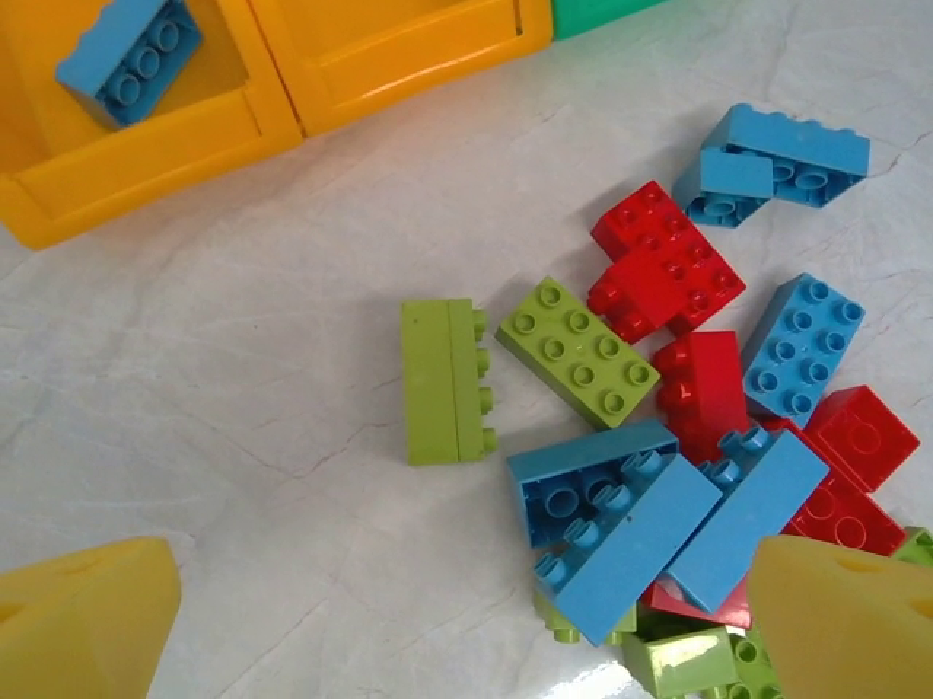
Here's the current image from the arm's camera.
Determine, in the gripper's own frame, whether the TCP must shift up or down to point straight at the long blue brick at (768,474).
Shift down.

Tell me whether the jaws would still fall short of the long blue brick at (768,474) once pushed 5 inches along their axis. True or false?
false

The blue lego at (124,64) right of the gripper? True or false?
false

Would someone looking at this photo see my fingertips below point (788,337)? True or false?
True.

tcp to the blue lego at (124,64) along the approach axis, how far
Roughly 21.0 centimetres.

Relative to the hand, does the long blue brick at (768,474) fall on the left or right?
Right, judging by the image.

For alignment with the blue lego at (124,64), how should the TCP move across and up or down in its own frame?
Shift 14.6 centimetres left and 7.7 centimetres up.

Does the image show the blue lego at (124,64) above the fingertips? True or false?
True.

